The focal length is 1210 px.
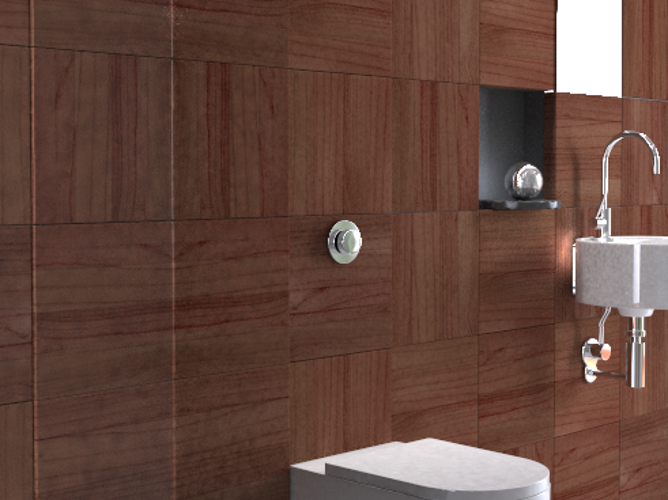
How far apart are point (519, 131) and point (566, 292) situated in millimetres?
250

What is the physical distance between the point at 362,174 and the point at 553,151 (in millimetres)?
400

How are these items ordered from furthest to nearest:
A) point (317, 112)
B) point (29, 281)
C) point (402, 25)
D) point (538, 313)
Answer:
1. point (29, 281)
2. point (317, 112)
3. point (402, 25)
4. point (538, 313)

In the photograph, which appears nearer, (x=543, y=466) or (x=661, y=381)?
(x=661, y=381)

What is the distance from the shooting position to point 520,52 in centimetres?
175

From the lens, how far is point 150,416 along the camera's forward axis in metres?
2.40

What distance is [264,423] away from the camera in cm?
223

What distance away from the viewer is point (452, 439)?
6.18ft

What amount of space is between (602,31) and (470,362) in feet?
1.79

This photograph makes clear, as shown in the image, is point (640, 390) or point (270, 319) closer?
point (640, 390)

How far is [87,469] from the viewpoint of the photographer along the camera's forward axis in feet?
7.60

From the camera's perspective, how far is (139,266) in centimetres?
237

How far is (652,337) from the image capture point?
1600mm

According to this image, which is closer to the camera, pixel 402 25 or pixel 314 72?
pixel 402 25

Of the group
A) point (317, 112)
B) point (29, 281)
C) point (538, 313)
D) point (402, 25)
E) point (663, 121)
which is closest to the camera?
point (663, 121)

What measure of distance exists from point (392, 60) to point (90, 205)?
2.24 feet

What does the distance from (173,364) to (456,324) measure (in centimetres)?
77

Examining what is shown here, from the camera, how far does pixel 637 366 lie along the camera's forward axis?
1.62 m

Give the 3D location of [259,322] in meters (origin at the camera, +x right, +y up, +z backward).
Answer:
(-0.13, -0.13, -2.23)

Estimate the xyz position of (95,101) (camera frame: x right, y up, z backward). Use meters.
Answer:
(-0.44, 0.28, -2.29)

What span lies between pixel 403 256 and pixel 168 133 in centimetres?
67

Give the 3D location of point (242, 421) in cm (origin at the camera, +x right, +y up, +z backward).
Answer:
(-17, -32, -228)

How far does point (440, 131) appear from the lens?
1874 millimetres
